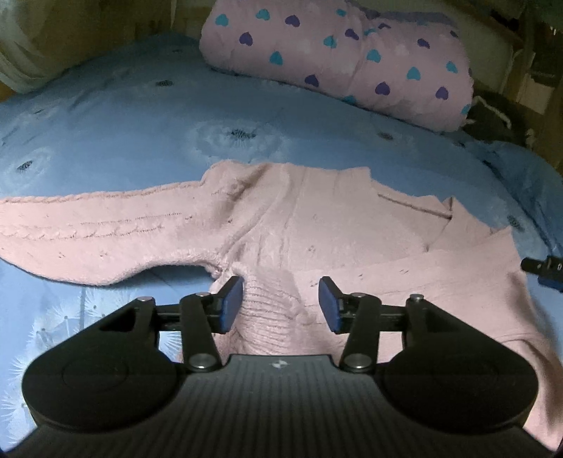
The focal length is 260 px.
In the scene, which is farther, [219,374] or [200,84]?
[200,84]

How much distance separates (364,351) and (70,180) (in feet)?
1.23

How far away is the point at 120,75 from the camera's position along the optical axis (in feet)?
2.00

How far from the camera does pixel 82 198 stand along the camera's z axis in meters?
0.24

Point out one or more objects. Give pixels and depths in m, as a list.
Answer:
- long sleeve (87,229): 0.215 m
- blue bedsheet (105,116): 0.406 m

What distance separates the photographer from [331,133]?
0.48m

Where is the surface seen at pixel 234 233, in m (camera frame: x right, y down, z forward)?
(-0.043, 0.011, 0.234)

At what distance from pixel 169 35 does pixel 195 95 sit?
0.93 metres

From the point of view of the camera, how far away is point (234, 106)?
505mm

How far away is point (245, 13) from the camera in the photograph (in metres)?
0.56

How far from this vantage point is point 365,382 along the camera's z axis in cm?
5.1

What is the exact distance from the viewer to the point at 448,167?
0.52 metres

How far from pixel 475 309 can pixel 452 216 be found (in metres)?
0.16

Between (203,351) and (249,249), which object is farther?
(249,249)

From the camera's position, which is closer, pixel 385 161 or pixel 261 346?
pixel 261 346

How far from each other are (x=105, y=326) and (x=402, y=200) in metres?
0.37

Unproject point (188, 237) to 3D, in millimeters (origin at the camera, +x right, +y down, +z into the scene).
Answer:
(-78, 13, 209)

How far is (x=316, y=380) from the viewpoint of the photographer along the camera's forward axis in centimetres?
5.3
